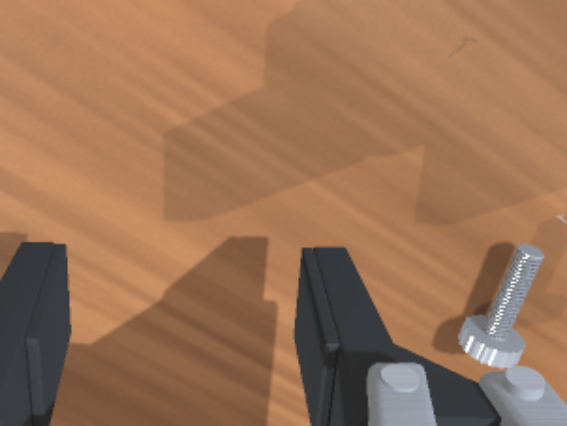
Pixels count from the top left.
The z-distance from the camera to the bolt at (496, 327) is 15.6cm.
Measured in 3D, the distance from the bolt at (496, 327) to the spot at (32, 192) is 9.3cm.
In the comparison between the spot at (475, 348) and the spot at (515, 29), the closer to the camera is the spot at (515, 29).
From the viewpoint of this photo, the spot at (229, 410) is 17.0cm away.
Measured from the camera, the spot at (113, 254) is 14.8cm away.
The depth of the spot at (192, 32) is 12.8cm.
